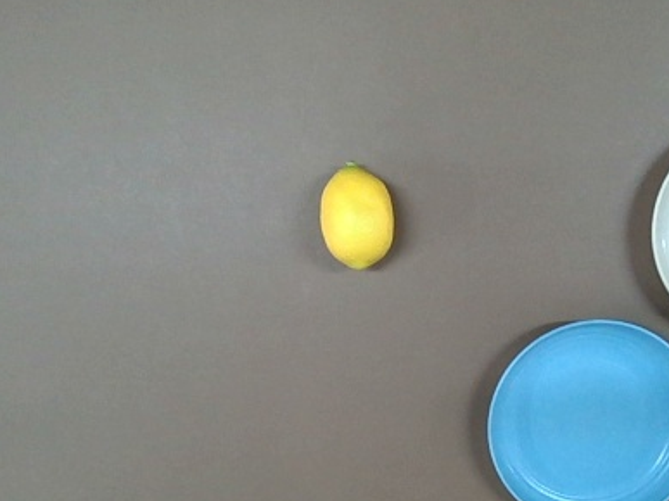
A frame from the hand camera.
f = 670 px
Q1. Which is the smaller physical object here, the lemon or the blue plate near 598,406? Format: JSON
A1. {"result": "lemon"}

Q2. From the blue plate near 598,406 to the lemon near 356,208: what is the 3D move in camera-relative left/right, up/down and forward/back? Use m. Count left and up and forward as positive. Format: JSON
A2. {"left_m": 0.224, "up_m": 0.175, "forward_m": -0.071}

